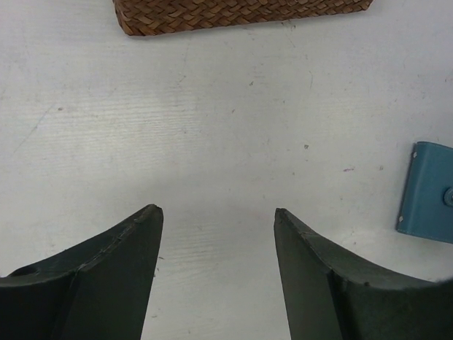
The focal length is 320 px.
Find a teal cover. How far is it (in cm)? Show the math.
Position in the image: (442, 168)
Endpoints: (428, 239), (447, 147)
Size in the image = sqrt((447 - 428)**2 + (239 - 147)**2) = 94 px
True size ~ 10.3 cm
Depth = focal length * true size / size in the image = 320 * 10.3 / 94 = 35.1 cm
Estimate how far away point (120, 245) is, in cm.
9.5
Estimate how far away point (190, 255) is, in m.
0.32
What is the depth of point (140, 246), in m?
0.12
